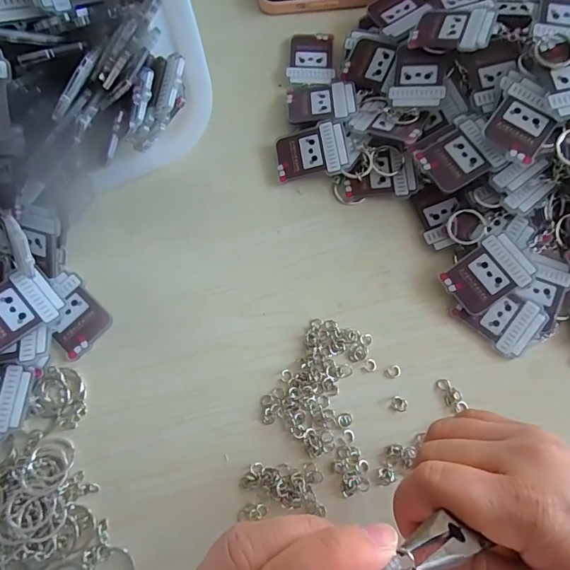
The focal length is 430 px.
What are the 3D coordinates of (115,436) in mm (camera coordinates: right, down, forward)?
(-105, 94, 268)

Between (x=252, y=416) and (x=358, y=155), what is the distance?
0.20 m

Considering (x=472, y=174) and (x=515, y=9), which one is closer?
(x=472, y=174)

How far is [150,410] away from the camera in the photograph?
0.28 m

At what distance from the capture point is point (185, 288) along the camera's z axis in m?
0.29

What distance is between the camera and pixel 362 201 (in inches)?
12.58

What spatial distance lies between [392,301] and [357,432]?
8.9 centimetres

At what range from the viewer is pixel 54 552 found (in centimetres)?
24.6

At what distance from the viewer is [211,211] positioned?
30.5 cm

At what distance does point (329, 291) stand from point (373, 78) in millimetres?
168

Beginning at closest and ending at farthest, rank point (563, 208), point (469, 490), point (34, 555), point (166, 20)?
point (469, 490) < point (34, 555) < point (166, 20) < point (563, 208)

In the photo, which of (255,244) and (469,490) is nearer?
(469,490)

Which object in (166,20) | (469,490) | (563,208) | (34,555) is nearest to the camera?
(469,490)

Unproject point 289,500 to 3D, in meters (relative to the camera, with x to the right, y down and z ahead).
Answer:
(0.003, 0.127, 0.257)

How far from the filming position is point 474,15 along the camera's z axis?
0.997ft

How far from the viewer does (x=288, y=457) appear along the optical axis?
26.6 cm

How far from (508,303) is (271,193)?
0.18 meters

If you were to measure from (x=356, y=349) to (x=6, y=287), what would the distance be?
22.4 centimetres

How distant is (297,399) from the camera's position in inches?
10.76

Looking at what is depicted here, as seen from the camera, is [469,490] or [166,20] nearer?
[469,490]

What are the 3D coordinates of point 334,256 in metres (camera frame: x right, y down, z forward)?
(0.035, -0.020, 0.307)

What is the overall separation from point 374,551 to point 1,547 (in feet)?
0.76

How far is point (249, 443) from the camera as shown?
0.882ft
